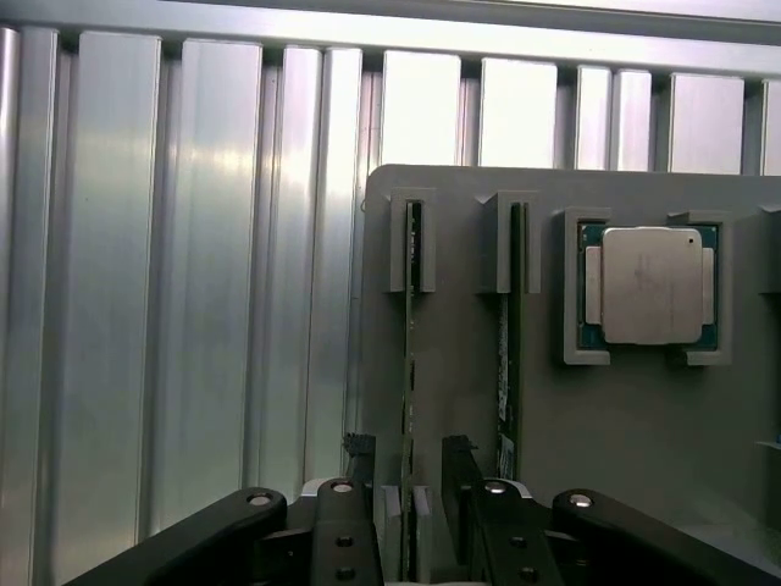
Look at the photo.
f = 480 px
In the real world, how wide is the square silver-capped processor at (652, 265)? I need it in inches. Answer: 1.5 inches
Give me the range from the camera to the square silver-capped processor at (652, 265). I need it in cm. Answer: 17.4 centimeters
